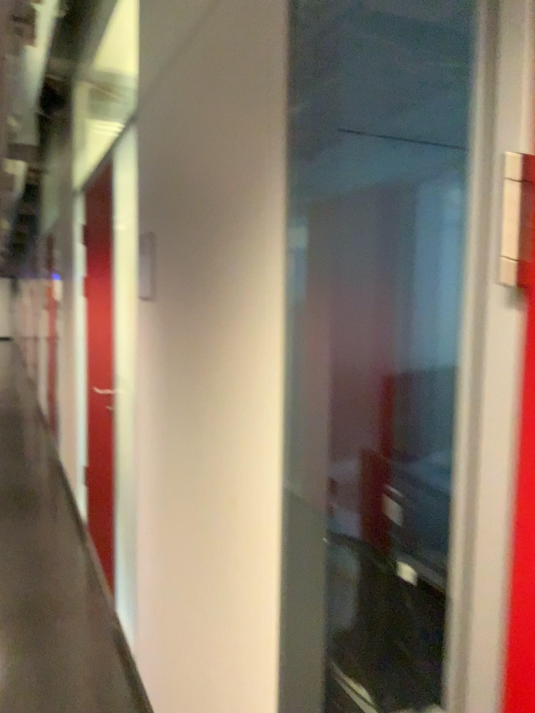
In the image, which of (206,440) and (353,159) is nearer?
(353,159)

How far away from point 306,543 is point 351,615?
0.15m

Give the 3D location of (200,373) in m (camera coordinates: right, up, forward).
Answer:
(-0.17, -0.06, 1.58)

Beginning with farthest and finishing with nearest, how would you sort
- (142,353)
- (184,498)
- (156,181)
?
(142,353), (156,181), (184,498)

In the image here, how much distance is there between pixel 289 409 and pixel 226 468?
1.20 ft

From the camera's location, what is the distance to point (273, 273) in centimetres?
110

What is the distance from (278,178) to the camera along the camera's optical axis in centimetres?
109

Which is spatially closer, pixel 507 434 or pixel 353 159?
pixel 507 434

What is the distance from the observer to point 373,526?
113 centimetres

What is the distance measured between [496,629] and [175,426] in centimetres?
133

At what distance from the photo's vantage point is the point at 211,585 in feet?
4.90

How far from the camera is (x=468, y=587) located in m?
0.63

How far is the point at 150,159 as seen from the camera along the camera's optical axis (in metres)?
2.10

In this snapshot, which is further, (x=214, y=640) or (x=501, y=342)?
(x=214, y=640)

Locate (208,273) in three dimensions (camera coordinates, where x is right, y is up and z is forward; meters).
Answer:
(-0.14, 0.19, 1.50)

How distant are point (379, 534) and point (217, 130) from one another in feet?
3.24

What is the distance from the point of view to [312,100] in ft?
3.37

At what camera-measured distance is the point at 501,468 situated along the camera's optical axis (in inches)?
23.5

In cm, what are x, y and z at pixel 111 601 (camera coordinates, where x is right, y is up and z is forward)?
(-77, -126, 299)

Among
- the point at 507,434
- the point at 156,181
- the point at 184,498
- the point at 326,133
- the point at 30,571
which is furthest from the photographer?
the point at 30,571

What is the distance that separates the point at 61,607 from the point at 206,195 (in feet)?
7.65

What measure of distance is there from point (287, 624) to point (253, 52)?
1.12 meters

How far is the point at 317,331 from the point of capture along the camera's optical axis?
1044 mm
